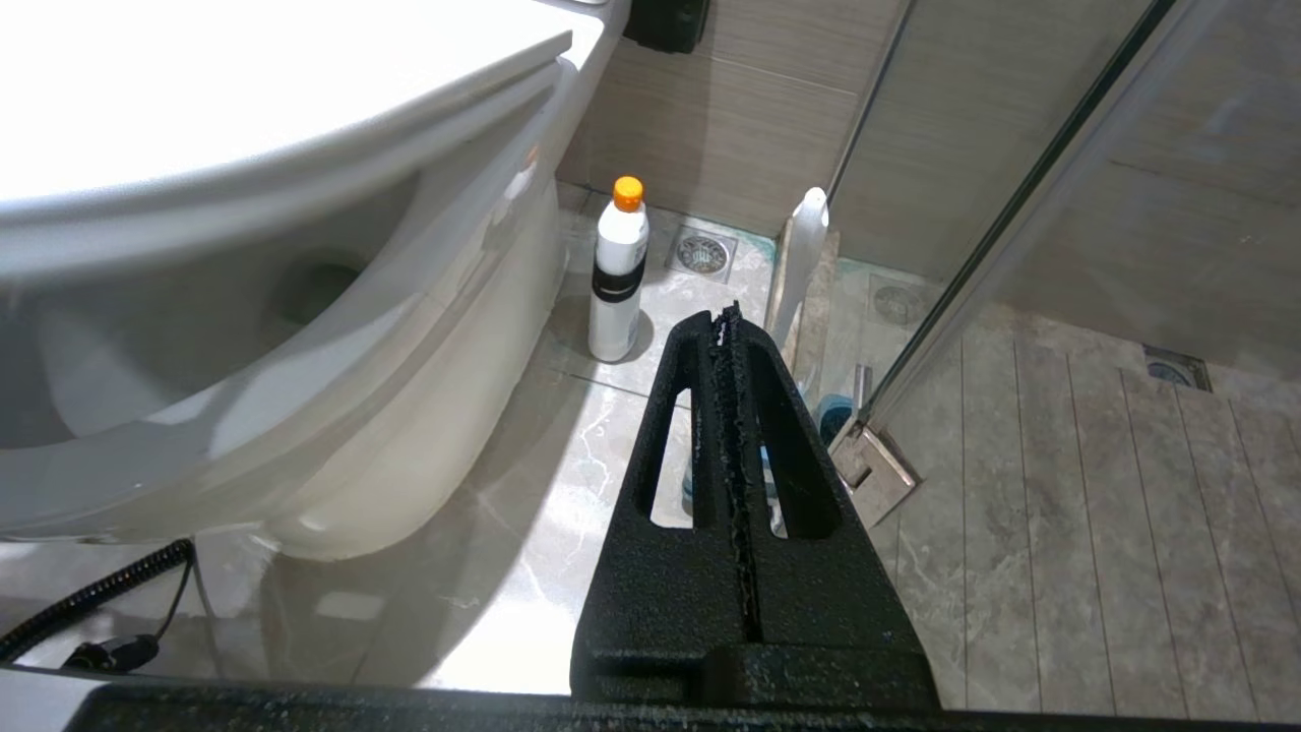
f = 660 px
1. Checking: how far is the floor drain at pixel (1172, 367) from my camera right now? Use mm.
897 mm
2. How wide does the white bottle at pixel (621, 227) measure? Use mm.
59 mm
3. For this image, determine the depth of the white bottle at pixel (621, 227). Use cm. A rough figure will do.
72 cm
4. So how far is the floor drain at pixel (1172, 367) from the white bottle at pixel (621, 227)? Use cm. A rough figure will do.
79 cm
